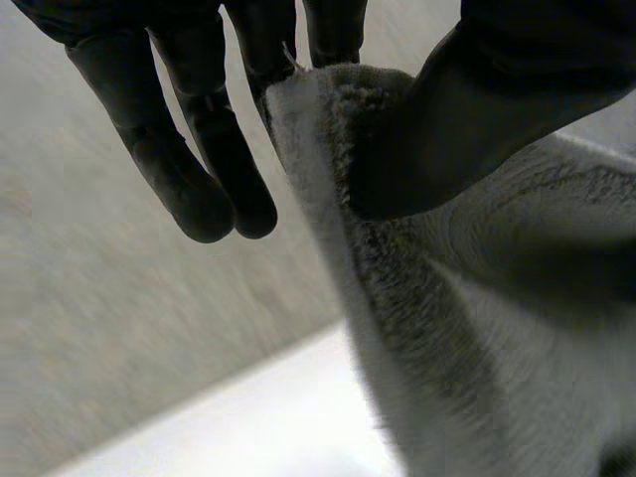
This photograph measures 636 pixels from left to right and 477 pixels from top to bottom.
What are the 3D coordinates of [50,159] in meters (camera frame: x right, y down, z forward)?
(-0.403, -0.124, 0.580)

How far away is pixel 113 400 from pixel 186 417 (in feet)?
0.397

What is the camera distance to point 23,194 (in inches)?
22.45

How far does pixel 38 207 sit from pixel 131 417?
1.170 feet

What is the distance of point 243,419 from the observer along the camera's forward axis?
54.0 cm

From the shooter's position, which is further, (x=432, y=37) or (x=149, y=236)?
(x=432, y=37)

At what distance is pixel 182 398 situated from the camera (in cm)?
64.3

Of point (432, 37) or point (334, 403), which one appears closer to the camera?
point (334, 403)

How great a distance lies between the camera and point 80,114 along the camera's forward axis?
592 mm

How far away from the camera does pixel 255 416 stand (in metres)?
0.538

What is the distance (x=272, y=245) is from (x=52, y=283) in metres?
0.343

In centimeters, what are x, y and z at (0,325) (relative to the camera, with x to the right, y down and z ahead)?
(-46.4, 12.2, 56.3)

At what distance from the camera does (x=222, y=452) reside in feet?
1.602

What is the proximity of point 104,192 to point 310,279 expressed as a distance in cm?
36.7

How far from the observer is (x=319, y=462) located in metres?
0.421

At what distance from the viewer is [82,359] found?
0.597 m

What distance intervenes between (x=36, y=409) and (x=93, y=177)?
1.181 feet

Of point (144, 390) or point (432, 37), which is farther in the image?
point (432, 37)

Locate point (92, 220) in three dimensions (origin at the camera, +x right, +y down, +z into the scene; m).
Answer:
(-0.350, -0.034, 0.599)

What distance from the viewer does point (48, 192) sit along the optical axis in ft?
1.904

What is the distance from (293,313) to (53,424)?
1.326 ft
